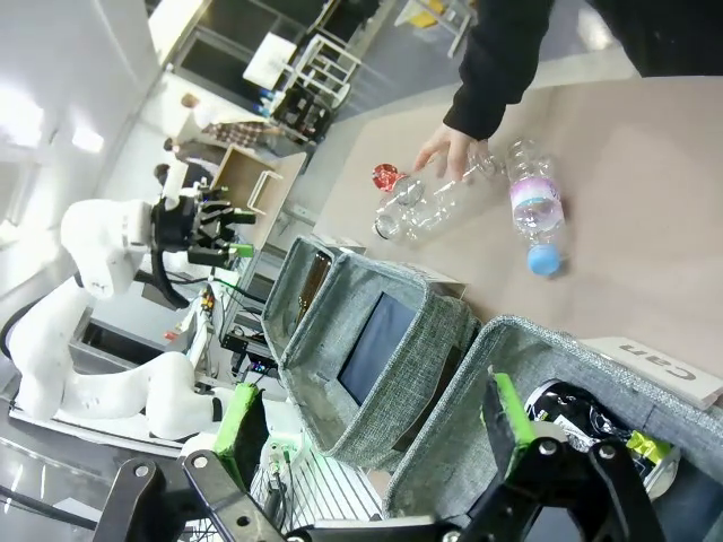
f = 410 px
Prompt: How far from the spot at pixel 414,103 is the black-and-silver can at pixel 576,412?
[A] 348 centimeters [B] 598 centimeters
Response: A

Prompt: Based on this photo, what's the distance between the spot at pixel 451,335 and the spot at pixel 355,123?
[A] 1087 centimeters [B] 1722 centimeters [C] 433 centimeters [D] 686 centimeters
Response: C

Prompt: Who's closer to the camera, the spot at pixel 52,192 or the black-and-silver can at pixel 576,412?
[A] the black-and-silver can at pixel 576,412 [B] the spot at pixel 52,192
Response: A

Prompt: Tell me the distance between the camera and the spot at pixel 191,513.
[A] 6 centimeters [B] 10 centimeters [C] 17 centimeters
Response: B

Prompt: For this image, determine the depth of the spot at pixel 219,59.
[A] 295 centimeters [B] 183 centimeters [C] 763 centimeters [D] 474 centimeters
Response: D

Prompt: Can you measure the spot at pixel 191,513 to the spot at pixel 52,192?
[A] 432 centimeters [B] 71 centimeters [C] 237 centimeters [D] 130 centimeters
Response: A

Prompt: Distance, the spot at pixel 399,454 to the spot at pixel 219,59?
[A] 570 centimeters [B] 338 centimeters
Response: A

